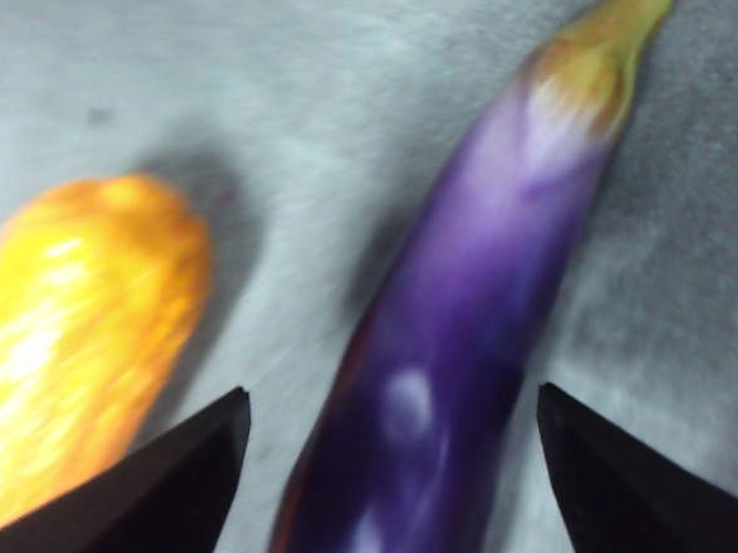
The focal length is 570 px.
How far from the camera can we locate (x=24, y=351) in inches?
5.01

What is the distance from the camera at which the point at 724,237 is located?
0.409 feet

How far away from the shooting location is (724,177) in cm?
12.3

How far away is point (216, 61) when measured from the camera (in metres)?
0.15

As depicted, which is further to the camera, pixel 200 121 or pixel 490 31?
pixel 200 121

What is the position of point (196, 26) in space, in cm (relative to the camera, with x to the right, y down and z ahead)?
(-4.5, -6.5, 15.1)

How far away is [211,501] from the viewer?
10.4cm

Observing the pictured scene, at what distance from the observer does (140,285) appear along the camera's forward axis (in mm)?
129

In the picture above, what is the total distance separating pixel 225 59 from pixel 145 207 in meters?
0.05

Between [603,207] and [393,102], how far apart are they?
2.20 inches

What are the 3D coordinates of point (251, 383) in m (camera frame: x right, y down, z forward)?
(-0.032, 0.029, 0.160)

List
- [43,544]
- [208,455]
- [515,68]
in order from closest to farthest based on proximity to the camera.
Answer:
[43,544] < [208,455] < [515,68]

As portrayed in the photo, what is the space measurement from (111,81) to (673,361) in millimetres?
161

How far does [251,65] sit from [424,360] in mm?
93

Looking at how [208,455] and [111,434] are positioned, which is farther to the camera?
[111,434]

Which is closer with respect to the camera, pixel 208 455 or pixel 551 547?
pixel 208 455

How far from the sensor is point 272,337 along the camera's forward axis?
6.16 inches

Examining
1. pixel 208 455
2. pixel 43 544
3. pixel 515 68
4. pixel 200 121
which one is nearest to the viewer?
pixel 43 544

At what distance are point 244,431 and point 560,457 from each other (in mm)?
63

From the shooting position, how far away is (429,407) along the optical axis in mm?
100

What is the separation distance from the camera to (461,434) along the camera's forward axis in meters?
0.10

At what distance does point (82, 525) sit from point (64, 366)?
0.06m

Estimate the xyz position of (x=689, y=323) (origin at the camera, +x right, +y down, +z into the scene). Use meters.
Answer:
(0.073, 0.011, 0.129)
